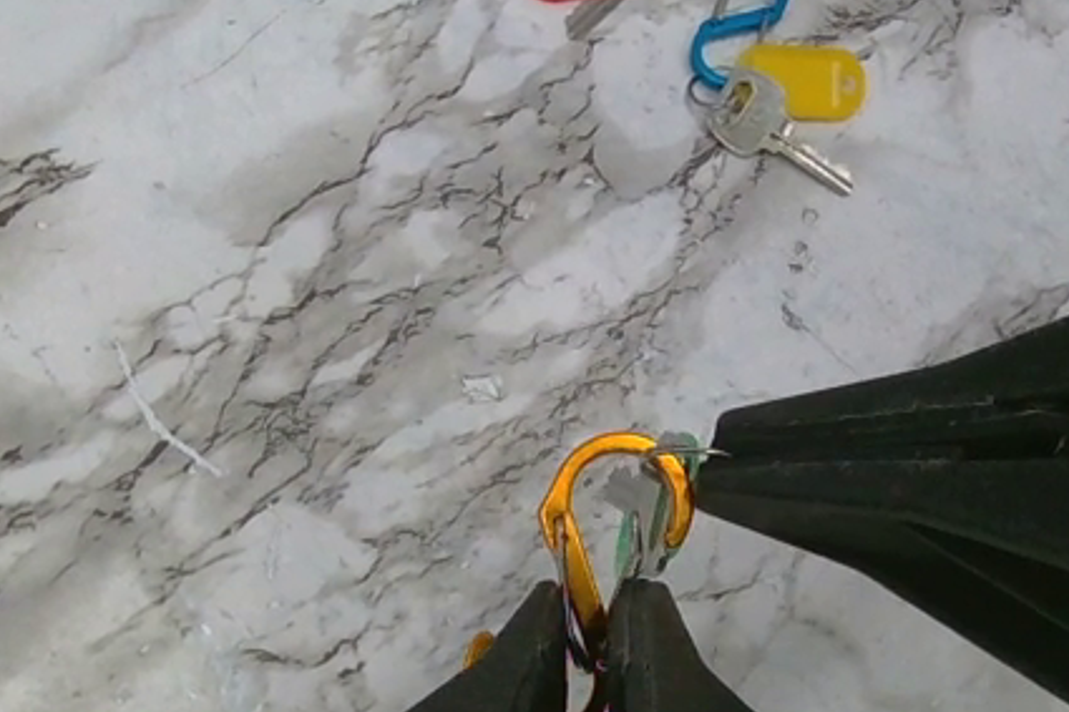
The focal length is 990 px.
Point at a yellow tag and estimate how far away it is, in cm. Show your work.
Location: (821, 76)
Edges: (801, 46), (801, 119)
Size in pixels = 119 - 46 = 73 px
Physical size ≈ 2.3 cm
Distance = focal length × physical size / size in pixels = 990 × 2.3 / 73 = 31.2 cm
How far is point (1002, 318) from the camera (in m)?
0.329
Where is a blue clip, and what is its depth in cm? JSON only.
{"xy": [725, 21], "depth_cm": 31.3}
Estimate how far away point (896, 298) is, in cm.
31.9
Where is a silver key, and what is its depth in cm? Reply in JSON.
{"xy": [748, 122], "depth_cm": 30.9}
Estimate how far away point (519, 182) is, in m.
0.288
